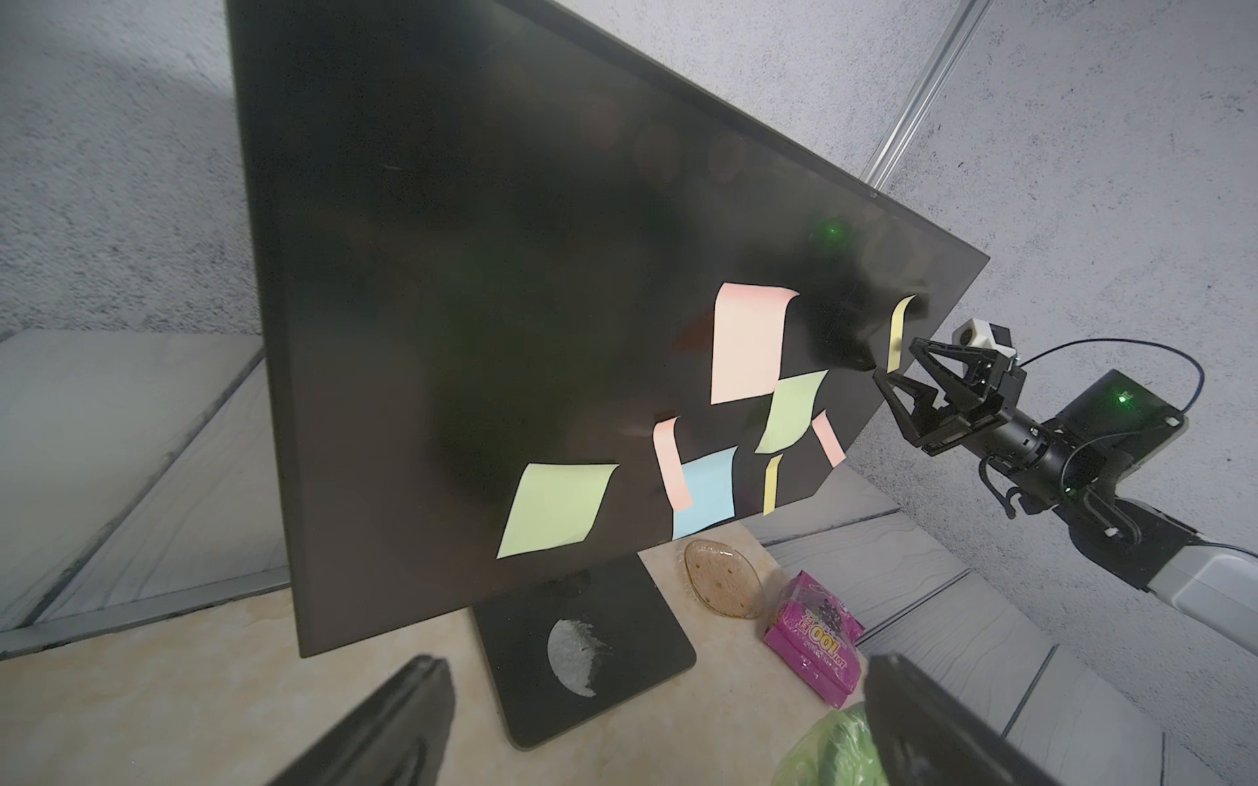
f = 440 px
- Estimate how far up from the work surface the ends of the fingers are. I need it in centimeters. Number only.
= 39.5
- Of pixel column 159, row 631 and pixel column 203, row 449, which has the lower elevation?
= pixel column 159, row 631
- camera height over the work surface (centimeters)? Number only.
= 47.9
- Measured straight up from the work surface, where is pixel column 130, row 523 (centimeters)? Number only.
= 7.8
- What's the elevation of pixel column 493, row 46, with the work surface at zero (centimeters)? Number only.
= 47.9
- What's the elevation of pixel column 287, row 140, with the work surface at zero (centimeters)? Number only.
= 43.0
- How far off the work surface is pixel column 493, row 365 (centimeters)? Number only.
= 35.7
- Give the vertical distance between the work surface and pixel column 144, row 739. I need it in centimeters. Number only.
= 0.0
